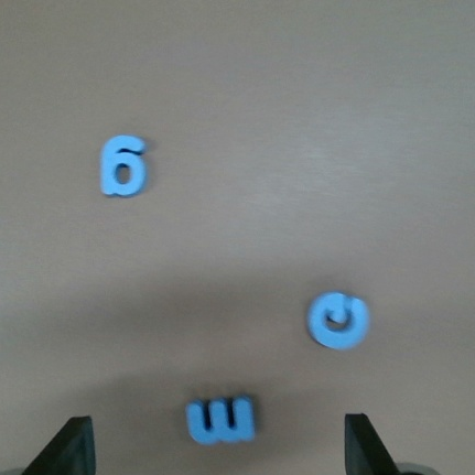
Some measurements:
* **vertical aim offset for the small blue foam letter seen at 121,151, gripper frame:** Up by 4 inches.
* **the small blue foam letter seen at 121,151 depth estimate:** 9 inches.
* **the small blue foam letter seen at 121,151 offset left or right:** Left by 2 inches.
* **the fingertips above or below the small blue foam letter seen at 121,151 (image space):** Below.
